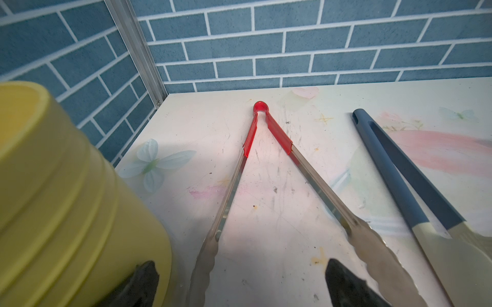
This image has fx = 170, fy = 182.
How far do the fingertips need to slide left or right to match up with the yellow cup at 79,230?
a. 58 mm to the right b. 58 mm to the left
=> b
